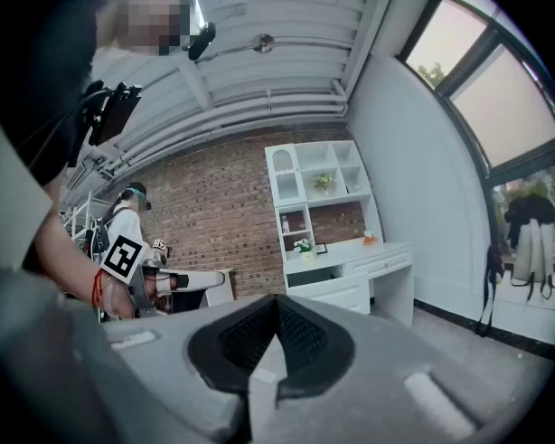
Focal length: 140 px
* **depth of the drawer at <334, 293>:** 536 mm.
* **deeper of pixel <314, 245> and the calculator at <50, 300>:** No calculator in this image.
